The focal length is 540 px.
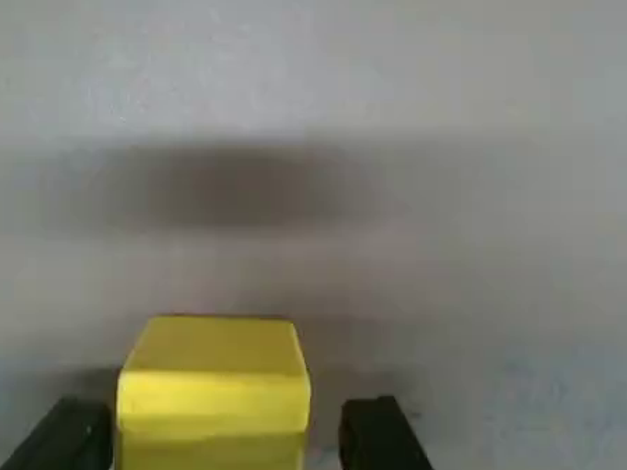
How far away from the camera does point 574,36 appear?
182 mm

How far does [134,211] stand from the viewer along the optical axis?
17.1cm

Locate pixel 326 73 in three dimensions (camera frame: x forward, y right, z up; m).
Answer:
(0.172, 0.004, 0.051)

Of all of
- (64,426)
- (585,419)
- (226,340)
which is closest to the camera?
(64,426)

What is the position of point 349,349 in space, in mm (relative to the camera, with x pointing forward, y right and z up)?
(189, 12, -40)

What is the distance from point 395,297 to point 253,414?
2.84 inches

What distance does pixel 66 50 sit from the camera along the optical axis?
0.524 feet

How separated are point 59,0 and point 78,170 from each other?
52 mm

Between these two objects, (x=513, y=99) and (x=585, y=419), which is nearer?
(x=513, y=99)

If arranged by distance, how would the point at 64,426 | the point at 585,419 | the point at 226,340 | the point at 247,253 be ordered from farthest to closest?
the point at 585,419 > the point at 247,253 > the point at 226,340 > the point at 64,426

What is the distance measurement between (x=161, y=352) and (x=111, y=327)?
40mm

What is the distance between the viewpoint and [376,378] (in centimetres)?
19.2

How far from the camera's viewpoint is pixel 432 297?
0.19 metres

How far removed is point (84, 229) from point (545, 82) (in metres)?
0.16

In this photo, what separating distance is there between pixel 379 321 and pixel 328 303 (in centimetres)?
1.9

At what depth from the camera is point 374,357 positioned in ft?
0.62

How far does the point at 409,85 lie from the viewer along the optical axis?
0.18 metres

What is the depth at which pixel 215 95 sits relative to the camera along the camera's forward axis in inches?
6.63

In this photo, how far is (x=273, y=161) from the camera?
0.572ft

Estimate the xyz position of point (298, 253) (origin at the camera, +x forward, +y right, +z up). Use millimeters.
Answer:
(180, -5, -6)

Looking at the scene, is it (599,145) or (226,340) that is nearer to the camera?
(226,340)

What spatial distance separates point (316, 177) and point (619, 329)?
12.2 centimetres
